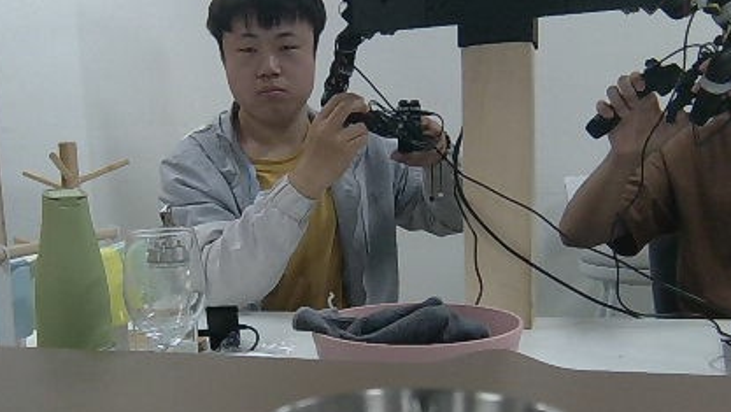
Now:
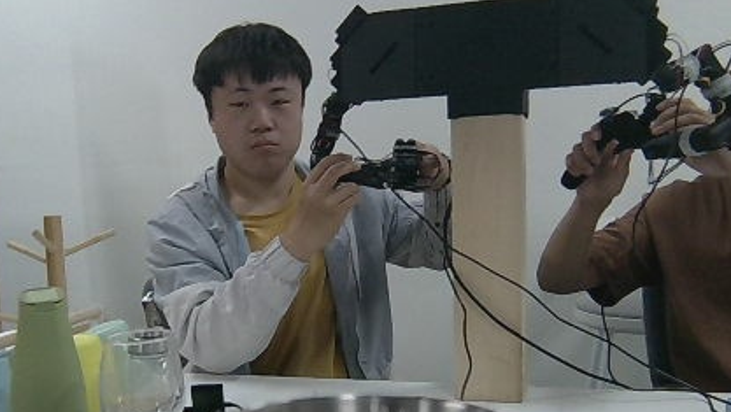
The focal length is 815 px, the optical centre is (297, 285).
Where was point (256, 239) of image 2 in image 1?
[268, 183]
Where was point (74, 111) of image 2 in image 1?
[79, 71]
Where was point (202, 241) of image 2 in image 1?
[215, 182]
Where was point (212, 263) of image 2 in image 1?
[224, 204]
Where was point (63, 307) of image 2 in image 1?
[86, 205]
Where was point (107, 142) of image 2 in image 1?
[113, 103]
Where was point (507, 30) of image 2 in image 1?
out of view
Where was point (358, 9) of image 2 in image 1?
out of view
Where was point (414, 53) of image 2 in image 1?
out of view
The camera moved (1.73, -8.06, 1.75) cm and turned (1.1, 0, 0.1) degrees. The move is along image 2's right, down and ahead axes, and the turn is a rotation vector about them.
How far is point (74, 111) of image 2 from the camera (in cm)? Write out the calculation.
In image 1: (79, 71)
Lens distortion: small
With the camera's turn undone = (79, 71) rotated by (-1.1, 0, -0.1) degrees = (80, 88)
Shift in y = 88 − 111 = -23 px
Pixels from centre = 88 − 285 = -197 px
Depth = (focal length × move down − pixels from centre × move ahead) ÷ shift = (815 × (-8.06) − (-197) × 1.75) ÷ (-23) = (-6568.9 − (-344.75)) ÷ (-23) = -6224.15 ÷ (-23) = 270.6 cm
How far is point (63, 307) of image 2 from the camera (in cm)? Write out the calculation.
In image 1: (86, 205)
Lens distortion: small
With the camera's turn undone = (86, 205) rotated by (-1.1, 0, -0.1) degrees = (86, 221)
Shift in y = 221 − 307 = -86 px
Pixels from centre = 221 − 285 = -64 px
Depth = (focal length × move down − pixels from centre × move ahead) ÷ shift = (815 × (-8.06) − (-64) × 1.75) ÷ (-86) = (-6568.9 − (-112)) ÷ (-86) = -6456.9 ÷ (-86) = 75.1 cm
